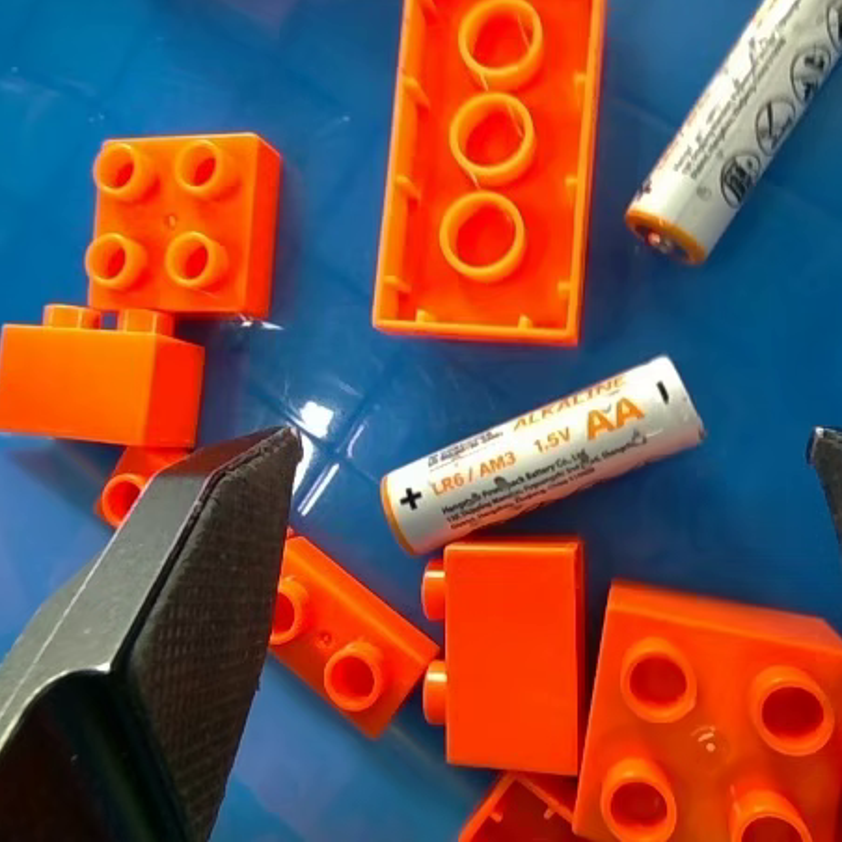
> The batteries won't move. To reach it, does the long upturned orange brick seen at (487,146) go up or down in the image?
1) down
2) up
1)
> Is the batteries narrow enough to be grasped by fingers that can open only to 3.1 cm?
1) Yes
2) No
1)
